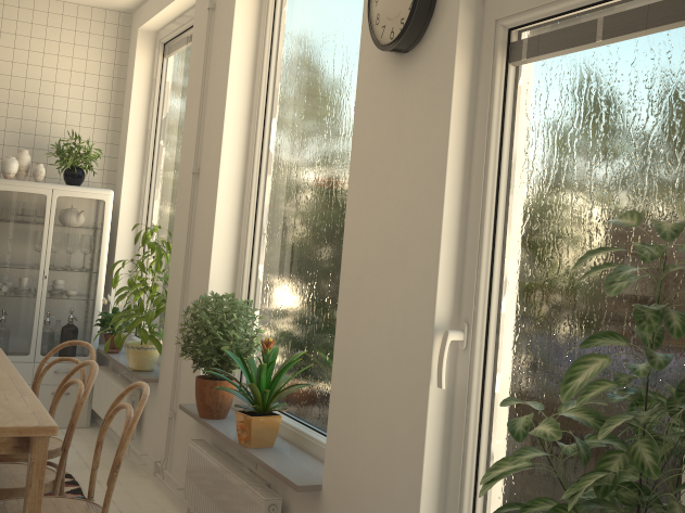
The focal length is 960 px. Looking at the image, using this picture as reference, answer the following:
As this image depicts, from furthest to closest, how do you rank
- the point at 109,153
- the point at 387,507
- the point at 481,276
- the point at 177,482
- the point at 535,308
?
the point at 109,153 → the point at 177,482 → the point at 387,507 → the point at 481,276 → the point at 535,308

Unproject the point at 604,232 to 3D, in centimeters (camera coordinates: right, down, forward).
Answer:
(61, -5, 222)

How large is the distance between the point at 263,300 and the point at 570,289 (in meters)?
2.38

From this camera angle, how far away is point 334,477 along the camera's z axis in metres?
3.22

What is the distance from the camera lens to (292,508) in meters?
3.53

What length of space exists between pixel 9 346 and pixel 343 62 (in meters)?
3.58

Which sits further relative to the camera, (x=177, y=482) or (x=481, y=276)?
(x=177, y=482)

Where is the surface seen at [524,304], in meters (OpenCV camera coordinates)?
(0.48, 0.12, 2.50)

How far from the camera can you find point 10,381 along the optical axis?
141 inches

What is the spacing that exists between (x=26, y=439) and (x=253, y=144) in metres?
2.13

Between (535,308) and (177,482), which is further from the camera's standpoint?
(177,482)

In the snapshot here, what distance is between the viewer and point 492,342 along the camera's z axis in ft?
8.62

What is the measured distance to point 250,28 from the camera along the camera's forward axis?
15.6ft

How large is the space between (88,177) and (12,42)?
1.05 m

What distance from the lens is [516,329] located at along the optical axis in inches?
99.4

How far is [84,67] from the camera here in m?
6.94

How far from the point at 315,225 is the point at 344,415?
1053 mm

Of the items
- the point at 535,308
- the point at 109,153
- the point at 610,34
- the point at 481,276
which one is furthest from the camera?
the point at 109,153

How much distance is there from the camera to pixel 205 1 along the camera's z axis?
522cm

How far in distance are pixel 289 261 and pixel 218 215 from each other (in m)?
0.64

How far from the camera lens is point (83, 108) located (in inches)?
274

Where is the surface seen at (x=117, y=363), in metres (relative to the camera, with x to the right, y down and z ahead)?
(-1.35, 0.64, 6.03)

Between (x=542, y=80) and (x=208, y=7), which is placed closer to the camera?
(x=542, y=80)
